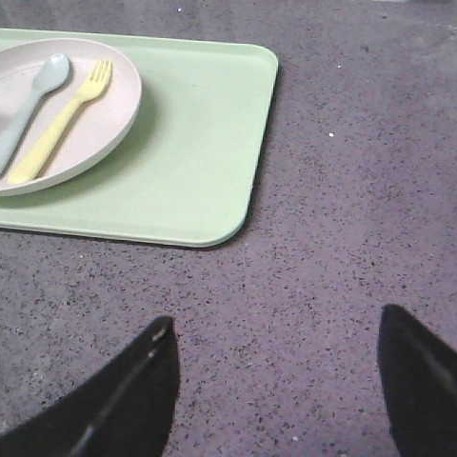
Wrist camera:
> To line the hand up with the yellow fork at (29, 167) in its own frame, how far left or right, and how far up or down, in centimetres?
left 21.3 cm, then down 3.1 cm
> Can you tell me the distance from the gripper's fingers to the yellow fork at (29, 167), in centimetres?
36.5 cm
